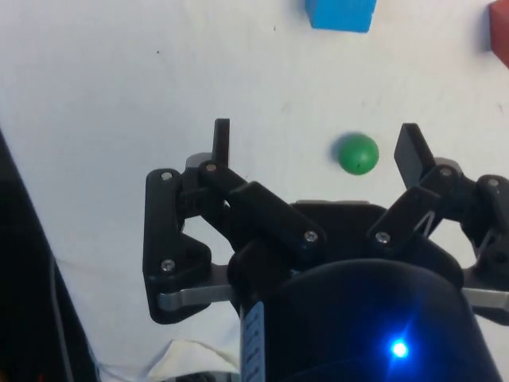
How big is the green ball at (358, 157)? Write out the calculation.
Real size ~ 4.4 cm
Endpoints: (358, 133), (358, 174)
Size in the image = 174 - 133 = 41 px
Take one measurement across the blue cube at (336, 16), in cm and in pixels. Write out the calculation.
Real size ~ 5.1 cm
Endpoints: (308, 16), (371, 16)
Size in the image = 371 - 308 = 63 px
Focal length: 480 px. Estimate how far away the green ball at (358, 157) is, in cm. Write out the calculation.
Depth = focal length * real size / size in the image = 480 * 4.4 / 41 = 51.5 cm
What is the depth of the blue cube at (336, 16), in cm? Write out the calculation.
Depth = focal length * real size / size in the image = 480 * 5.1 / 63 = 38.9 cm
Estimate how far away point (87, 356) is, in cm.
83.8
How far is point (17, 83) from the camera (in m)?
0.485
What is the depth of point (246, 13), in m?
0.444
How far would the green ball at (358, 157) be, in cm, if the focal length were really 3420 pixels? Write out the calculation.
Depth = focal length * real size / size in the image = 3420 * 4.4 / 41 = 367.0 cm
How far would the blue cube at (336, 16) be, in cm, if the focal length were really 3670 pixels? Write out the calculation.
Depth = focal length * real size / size in the image = 3670 * 5.1 / 63 = 297.1 cm
